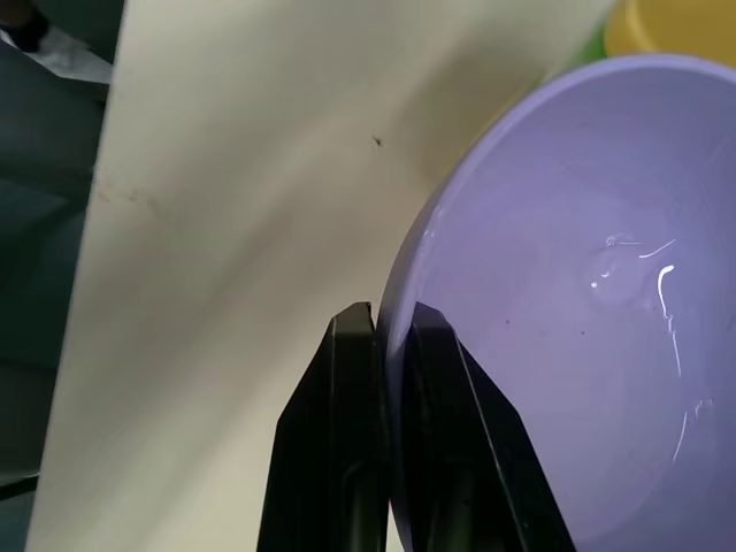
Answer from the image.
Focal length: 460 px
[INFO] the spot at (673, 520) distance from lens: 134 millimeters
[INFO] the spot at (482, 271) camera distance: 121 millimeters
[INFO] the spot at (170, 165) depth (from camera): 212 millimeters
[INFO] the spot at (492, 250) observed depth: 121 millimeters
